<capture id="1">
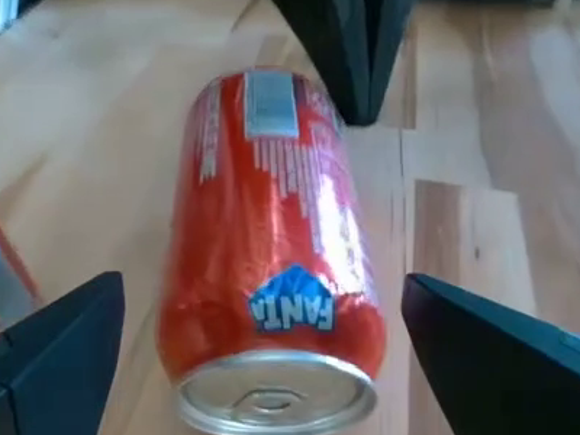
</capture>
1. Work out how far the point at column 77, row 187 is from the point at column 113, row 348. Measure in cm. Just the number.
15.7
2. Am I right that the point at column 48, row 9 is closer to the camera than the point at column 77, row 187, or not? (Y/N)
N.
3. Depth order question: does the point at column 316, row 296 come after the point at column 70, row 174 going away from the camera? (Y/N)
N.
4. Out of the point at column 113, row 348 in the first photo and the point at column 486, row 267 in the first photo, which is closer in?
point at column 113, row 348 in the first photo
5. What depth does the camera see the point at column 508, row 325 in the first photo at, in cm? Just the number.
8.2
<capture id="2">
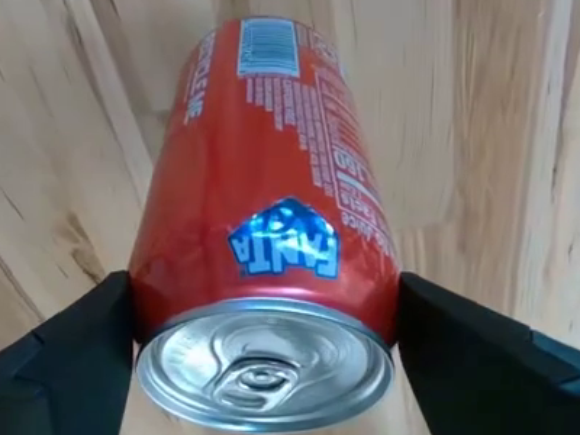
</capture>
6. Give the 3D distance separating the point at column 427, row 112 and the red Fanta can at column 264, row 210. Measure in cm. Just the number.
13.9
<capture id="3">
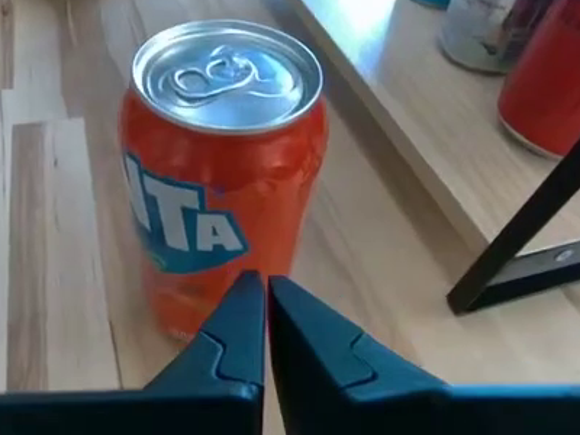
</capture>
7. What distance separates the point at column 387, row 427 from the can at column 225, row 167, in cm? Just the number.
8.7
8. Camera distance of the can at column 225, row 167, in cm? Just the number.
12.3
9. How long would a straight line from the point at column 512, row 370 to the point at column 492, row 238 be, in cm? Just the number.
6.2
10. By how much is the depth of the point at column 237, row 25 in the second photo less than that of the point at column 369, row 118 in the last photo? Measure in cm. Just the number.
18.1
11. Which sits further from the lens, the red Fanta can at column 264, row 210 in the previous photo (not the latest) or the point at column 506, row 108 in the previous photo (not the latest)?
point at column 506, row 108 in the previous photo (not the latest)
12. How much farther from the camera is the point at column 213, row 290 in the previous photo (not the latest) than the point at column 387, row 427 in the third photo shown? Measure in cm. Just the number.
3.6
